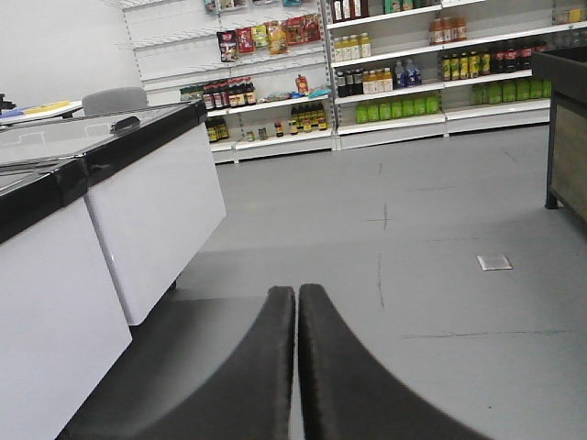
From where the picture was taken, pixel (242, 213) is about 10 ft away.
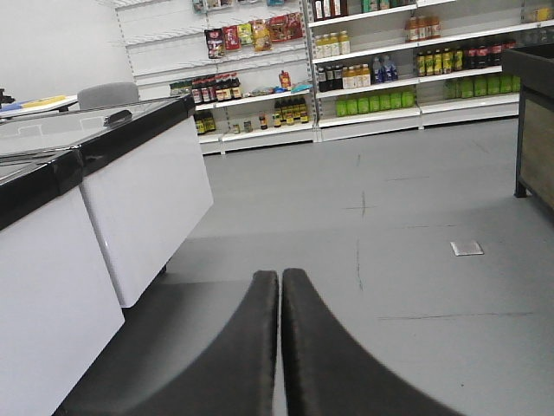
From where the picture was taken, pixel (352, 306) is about 5 ft away.
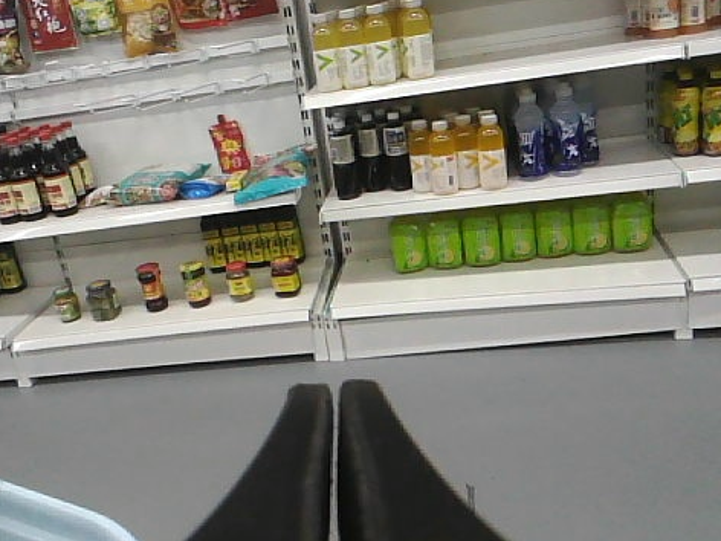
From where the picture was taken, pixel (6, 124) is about 8 ft away.
